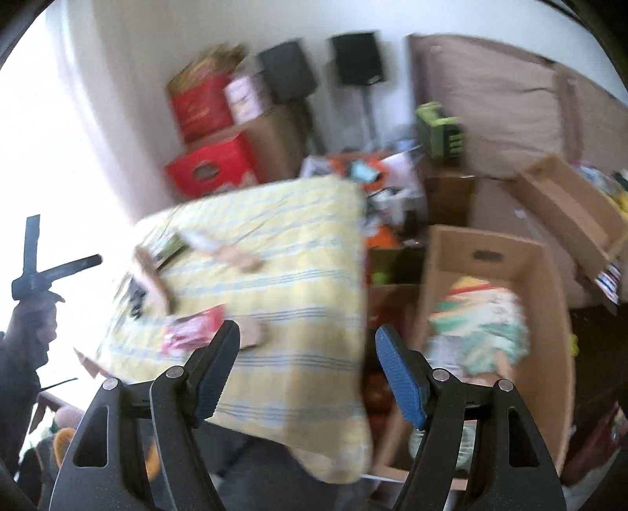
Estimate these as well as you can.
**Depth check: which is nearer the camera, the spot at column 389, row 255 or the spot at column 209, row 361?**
the spot at column 209, row 361

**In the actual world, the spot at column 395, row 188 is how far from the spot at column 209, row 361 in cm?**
69.7 cm

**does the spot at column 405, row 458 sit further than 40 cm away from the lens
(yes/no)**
no

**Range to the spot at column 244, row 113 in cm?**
71.4 cm

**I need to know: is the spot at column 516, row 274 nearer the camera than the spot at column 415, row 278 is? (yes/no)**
yes

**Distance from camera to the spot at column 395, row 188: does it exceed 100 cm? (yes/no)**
no

